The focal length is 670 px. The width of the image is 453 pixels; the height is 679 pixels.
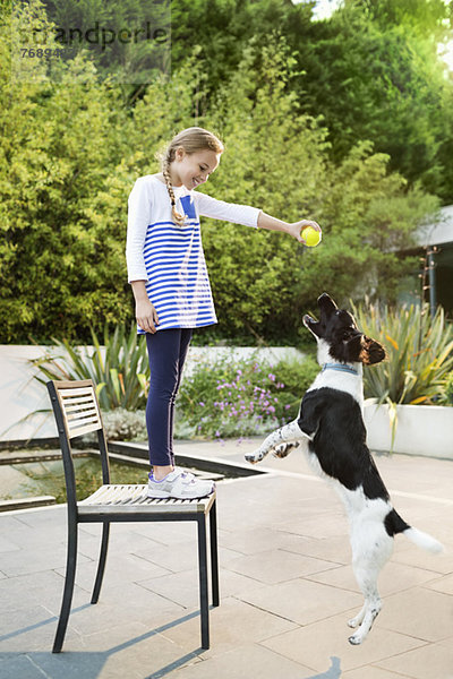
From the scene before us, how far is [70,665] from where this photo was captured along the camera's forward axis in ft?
7.29

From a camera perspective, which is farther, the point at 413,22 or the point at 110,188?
the point at 413,22

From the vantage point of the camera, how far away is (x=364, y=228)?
13969mm

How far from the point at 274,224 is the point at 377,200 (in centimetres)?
1181

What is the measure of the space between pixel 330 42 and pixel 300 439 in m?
18.9

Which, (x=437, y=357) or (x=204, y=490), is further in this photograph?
(x=437, y=357)

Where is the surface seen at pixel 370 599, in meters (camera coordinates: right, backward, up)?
(0.47, -2.16, -0.84)

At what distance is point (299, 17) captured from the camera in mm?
18625

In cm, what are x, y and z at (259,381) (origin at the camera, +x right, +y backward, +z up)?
(45, -902, -57)

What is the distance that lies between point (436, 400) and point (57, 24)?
30.5 feet

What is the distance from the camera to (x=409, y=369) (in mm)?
7328

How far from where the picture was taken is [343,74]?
19125 mm

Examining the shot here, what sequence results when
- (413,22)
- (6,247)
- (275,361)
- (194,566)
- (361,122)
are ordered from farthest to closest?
(413,22)
(361,122)
(275,361)
(6,247)
(194,566)

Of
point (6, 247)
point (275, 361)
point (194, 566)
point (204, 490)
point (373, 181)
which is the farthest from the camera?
point (373, 181)

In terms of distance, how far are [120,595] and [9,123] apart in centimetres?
791

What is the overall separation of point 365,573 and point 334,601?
0.78m

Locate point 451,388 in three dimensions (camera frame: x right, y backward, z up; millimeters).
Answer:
(2312, -6852, -507)

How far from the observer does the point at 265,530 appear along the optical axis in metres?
4.02

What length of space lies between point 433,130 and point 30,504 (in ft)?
56.2

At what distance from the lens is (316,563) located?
3332 mm

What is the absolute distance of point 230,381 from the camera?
8.98 meters

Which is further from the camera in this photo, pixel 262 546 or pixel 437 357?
pixel 437 357

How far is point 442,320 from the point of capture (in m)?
7.61
